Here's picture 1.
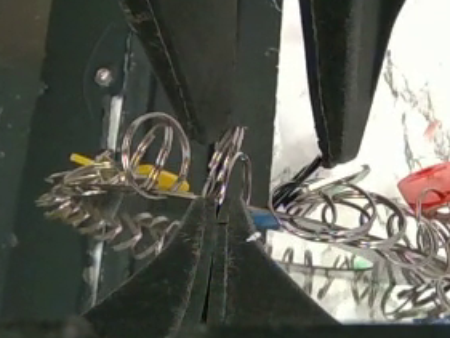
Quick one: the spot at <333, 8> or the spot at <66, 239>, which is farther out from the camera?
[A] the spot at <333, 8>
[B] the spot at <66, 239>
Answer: [B] the spot at <66, 239>
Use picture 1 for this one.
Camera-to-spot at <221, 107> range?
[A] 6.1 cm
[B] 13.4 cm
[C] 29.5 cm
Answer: [B] 13.4 cm
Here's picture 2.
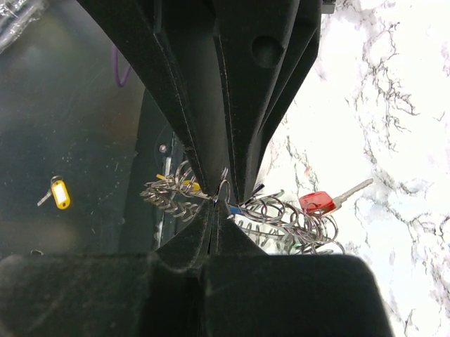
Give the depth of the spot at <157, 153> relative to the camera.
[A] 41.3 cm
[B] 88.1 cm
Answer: [A] 41.3 cm
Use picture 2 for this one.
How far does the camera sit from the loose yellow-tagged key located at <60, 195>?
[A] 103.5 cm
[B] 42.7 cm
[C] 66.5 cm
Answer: [B] 42.7 cm
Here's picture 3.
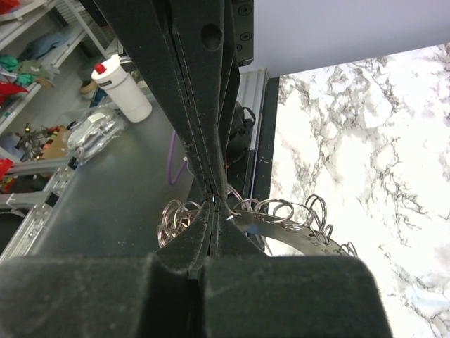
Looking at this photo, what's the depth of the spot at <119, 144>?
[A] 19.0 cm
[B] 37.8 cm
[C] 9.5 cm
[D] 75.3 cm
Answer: [D] 75.3 cm
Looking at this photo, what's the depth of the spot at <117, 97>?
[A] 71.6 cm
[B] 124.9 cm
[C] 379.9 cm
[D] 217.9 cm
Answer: [A] 71.6 cm
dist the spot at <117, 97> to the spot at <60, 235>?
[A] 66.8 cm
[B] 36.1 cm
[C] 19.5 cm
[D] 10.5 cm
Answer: [B] 36.1 cm
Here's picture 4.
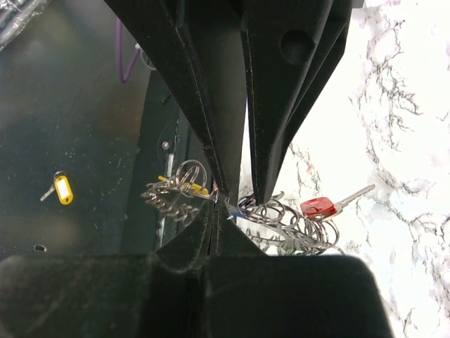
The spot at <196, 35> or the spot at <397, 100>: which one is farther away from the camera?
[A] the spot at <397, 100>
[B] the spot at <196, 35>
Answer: [A] the spot at <397, 100>
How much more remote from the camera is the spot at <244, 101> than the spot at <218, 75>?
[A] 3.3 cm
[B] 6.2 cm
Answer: [A] 3.3 cm
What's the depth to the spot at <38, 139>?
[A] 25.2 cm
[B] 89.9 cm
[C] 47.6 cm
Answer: [C] 47.6 cm
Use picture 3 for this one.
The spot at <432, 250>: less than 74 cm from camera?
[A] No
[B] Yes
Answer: [B] Yes
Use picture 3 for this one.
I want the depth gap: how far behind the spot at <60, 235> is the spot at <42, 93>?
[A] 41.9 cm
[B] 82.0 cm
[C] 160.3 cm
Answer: [C] 160.3 cm
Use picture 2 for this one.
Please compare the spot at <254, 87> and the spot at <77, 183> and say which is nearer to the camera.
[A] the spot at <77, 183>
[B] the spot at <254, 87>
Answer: [B] the spot at <254, 87>
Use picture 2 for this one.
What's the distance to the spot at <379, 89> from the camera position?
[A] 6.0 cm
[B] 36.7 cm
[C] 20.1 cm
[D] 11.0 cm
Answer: [B] 36.7 cm
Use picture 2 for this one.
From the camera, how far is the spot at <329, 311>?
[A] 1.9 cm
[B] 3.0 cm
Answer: [B] 3.0 cm
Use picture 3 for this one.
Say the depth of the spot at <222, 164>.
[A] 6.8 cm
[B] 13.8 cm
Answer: [B] 13.8 cm
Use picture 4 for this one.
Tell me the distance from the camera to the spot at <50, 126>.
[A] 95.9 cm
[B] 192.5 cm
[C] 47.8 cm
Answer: [C] 47.8 cm
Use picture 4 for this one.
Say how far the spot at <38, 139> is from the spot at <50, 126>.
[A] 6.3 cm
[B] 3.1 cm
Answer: [B] 3.1 cm
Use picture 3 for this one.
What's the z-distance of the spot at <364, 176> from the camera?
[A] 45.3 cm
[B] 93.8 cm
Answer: [A] 45.3 cm
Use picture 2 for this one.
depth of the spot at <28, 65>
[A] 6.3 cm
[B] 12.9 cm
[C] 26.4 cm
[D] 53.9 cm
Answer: [D] 53.9 cm
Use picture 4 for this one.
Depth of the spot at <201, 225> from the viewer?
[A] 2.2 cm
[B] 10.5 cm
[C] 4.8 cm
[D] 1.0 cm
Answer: [B] 10.5 cm
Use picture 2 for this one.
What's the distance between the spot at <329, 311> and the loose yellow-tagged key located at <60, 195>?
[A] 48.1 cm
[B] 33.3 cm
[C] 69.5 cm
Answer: [A] 48.1 cm
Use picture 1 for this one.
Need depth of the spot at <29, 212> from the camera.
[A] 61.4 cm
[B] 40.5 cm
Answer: [B] 40.5 cm
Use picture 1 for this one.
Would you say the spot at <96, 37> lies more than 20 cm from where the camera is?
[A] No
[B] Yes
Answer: [B] Yes
